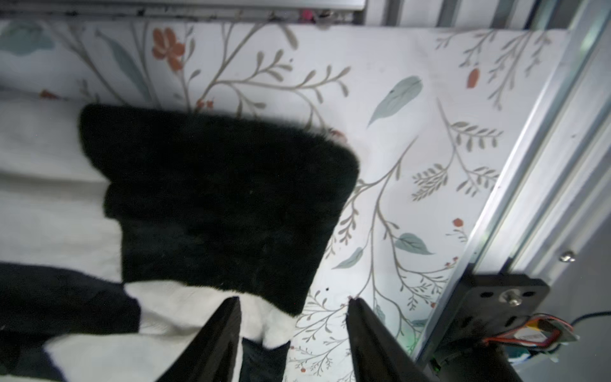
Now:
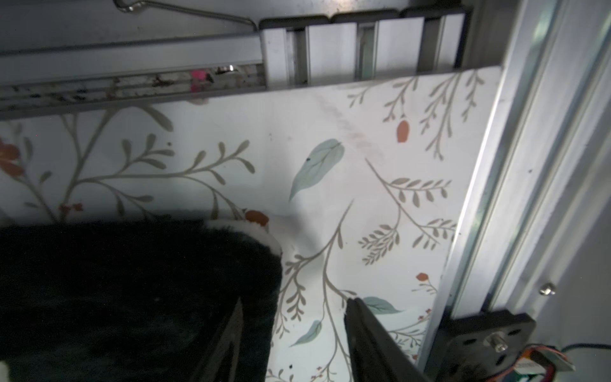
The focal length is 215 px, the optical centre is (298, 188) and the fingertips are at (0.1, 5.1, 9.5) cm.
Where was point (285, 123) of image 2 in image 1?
[382, 56]
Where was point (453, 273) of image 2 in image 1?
[483, 228]
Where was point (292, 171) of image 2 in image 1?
[377, 99]
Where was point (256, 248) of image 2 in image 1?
[343, 157]
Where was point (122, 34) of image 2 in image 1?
out of view
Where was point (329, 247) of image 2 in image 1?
[388, 177]
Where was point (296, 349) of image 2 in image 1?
[336, 272]
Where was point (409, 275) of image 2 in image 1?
[447, 219]
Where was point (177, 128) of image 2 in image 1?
[300, 47]
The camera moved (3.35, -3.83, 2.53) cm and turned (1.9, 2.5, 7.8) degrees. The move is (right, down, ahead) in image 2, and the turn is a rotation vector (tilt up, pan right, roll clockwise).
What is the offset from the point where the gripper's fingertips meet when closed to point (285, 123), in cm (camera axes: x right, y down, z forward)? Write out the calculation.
Match in image 1: (382, 56)
Lens distortion: small
Corrected for the turn = (382, 56) rotated by (-1.9, -2.5, -7.8) degrees = (352, 58)
Parallax in x = 352 - 285 = 67 px
Pixels from centre = 352 - 298 = 54 px
Depth = (focal length × move right - pixels from centre × move ahead) / parallax = (215 × 3.35 - 54 × 2.53) / 67 = (720.25 - 136.62) / 67 = 583.63 / 67 = 8.7 cm
Right of the camera ≈ -0.5 cm
Down from the camera ≈ -2.4 cm
Offset = (right, down, depth) - fingertips = (-0.5, -2.4, 8.7) - (0.1, 5.1, 9.5) = (-0.6, -7.5, -0.8) cm
Is that point where the fingertips would close? no
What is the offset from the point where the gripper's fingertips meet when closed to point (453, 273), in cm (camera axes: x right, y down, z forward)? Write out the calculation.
Match in image 1: (483, 228)
Lens distortion: small
Corrected for the turn = (483, 228) rotated by (-1.9, -2.5, -7.8) degrees = (472, 210)
Parallax in y = 210 - 273 = -63 px
Pixels from centre = 210 - 188 = 22 px
Depth = (focal length × move down - pixels from centre × move ahead) / parallax = (215 × (-3.83) - 22 × 2.53) / (-63) = (-823.45 - 55.66) / (-63) = -879.11 / (-63) = 14.0 cm
Right of the camera ≈ 10.2 cm
Down from the camera ≈ 5.2 cm
Offset = (right, down, depth) - fingertips = (10.2, 5.2, 14.0) - (0.1, 5.1, 9.5) = (10.1, 0.1, 4.5) cm
Is that point where the fingertips would close? no
